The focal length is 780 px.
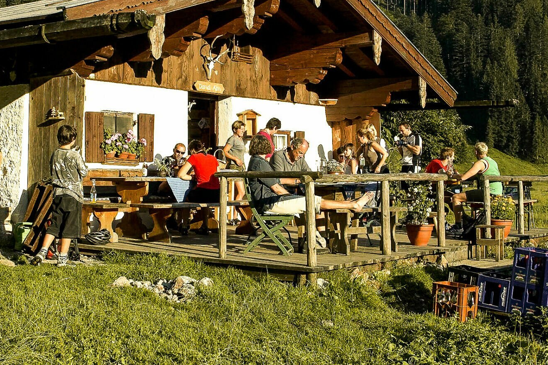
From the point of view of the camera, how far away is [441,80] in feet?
48.7

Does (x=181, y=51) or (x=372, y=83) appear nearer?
(x=181, y=51)

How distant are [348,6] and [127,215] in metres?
5.09

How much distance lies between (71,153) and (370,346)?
4024 millimetres

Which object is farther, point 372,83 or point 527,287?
point 372,83

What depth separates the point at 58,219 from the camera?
843 centimetres

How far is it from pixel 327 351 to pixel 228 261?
8.52 feet

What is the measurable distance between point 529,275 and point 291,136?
6.82 meters

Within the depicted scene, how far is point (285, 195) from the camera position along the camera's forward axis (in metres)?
8.68

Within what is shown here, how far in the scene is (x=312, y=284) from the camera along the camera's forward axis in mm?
7656

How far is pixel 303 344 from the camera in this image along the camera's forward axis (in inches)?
233

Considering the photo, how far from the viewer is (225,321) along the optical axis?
6.28 meters

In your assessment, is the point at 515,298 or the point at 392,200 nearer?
the point at 515,298

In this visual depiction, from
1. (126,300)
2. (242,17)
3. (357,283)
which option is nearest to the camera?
(126,300)

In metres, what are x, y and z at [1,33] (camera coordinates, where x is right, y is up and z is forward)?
(-3.14, 1.71, 8.76)

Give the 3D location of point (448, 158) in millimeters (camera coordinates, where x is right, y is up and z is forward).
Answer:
(2522, 365, 11581)

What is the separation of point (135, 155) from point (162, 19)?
2232 mm

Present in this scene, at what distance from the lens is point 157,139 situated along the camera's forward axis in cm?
1119

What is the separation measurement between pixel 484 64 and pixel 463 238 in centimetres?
7215

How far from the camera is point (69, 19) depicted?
830cm

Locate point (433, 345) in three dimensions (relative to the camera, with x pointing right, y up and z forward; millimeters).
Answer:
(1170, -1184, 6009)

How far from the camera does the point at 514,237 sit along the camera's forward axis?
1069 centimetres

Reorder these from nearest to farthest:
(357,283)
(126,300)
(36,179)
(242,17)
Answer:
(126,300), (357,283), (36,179), (242,17)
